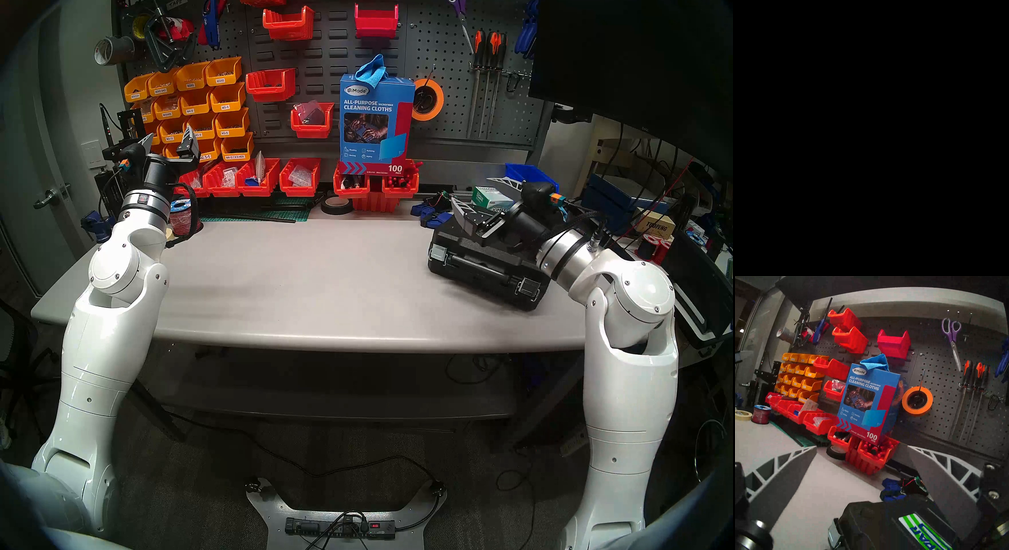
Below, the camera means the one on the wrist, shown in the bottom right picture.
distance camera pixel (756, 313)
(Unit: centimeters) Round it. 142
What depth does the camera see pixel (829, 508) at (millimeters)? 304
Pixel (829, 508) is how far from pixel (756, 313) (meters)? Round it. 2.54
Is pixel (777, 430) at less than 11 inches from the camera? nope
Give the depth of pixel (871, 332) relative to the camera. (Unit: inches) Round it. 26
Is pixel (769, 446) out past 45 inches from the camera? nope
